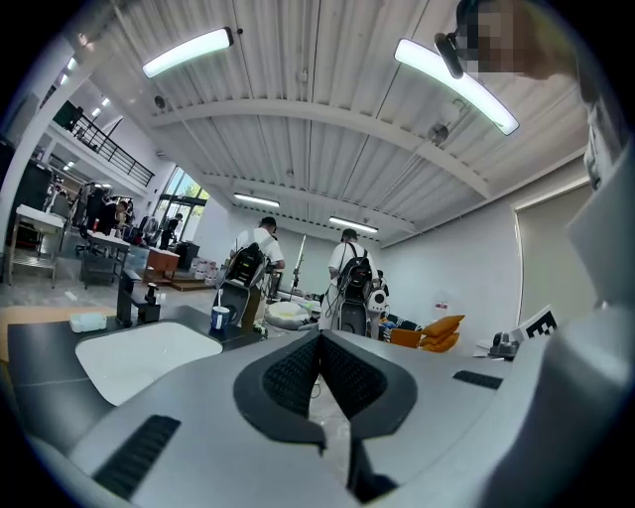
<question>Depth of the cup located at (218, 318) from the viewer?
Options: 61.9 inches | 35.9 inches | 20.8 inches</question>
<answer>20.8 inches</answer>
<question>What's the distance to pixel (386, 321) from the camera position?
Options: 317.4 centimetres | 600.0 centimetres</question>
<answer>317.4 centimetres</answer>
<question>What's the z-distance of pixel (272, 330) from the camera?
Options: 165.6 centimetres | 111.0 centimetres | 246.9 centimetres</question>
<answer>246.9 centimetres</answer>
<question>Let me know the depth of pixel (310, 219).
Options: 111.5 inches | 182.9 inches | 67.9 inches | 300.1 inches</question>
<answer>182.9 inches</answer>
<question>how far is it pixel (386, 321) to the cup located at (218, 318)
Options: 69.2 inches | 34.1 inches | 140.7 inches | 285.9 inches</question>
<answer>140.7 inches</answer>
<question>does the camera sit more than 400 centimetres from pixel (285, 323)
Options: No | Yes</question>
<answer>No</answer>
